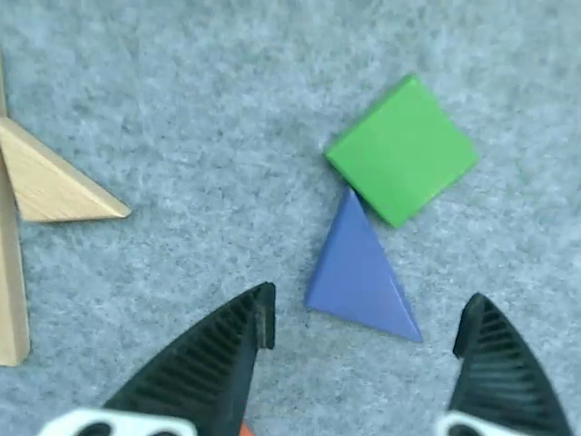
For my lab report, what is the width of the green square seen at (406, 152)?
Answer:
Looks like 1.3 inches.
How far is it from the tan triangle seen at (53, 191) over to the green square seen at (406, 152)?
Answer:
~4.5 inches
